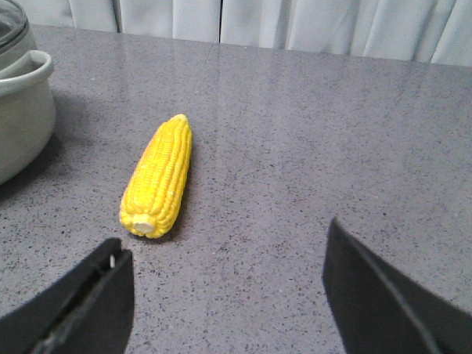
If we only count the gripper's forward direction, how far is the yellow corn near (151,201) from the fingertips, in millimetres? No need to be exact.
190

Do you need to move left to be aligned with the pot near (13,114)? Answer yes or no.
Yes.

In the photo, does the yellow corn near (151,201) appear to the left of the hand? Answer yes or no.
Yes.

If we only count the gripper's forward direction, how far is the pot near (13,114) from the fingertips, in millimetres? No need to be exact.
243

